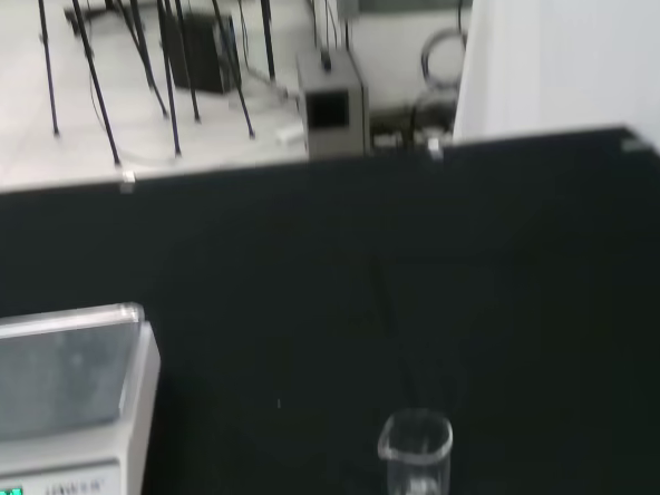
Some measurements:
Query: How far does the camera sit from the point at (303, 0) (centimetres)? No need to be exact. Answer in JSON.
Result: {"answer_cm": 448}
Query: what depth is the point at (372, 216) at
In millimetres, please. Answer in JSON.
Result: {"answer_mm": 949}
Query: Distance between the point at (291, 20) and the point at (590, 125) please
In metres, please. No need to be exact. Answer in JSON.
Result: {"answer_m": 3.21}
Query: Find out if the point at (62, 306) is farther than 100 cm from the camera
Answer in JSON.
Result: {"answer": false}
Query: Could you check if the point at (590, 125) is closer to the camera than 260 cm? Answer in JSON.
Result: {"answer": true}
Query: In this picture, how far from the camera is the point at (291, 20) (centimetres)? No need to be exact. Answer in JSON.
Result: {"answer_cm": 418}
